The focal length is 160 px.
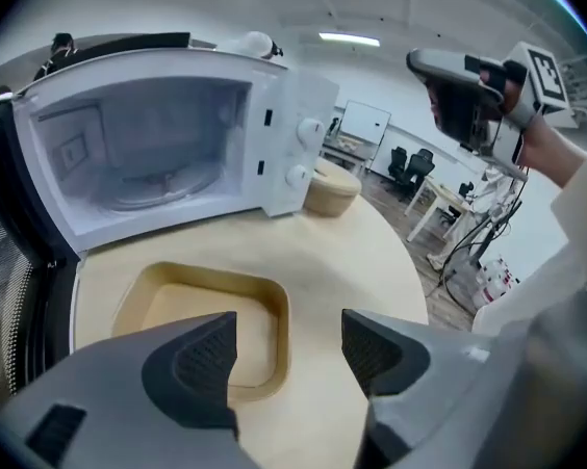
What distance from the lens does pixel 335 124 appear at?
3840 millimetres

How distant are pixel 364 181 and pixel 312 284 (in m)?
3.487

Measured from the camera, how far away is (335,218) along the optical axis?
0.385 meters

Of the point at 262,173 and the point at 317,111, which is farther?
the point at 262,173

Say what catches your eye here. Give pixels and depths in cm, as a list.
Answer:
- container [199, 295]: 18.3 cm

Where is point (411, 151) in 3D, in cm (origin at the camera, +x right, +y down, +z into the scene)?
(314.0, -220.5, 332.7)

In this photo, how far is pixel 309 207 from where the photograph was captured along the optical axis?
376 millimetres

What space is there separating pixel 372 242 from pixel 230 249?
297 millimetres

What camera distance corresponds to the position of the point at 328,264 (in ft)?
0.892

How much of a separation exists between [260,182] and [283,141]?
7.7 centimetres

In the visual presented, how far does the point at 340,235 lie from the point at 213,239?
257mm

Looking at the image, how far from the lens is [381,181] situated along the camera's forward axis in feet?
11.321

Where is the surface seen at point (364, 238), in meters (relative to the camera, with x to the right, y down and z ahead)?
(0.164, 0.010, 0.345)

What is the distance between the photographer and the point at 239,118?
0.194m

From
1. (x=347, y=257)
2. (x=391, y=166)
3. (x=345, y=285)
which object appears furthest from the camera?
(x=391, y=166)

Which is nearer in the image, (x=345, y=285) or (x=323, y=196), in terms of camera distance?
(x=345, y=285)

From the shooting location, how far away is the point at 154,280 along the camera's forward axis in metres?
0.165

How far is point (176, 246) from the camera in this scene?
22.2cm
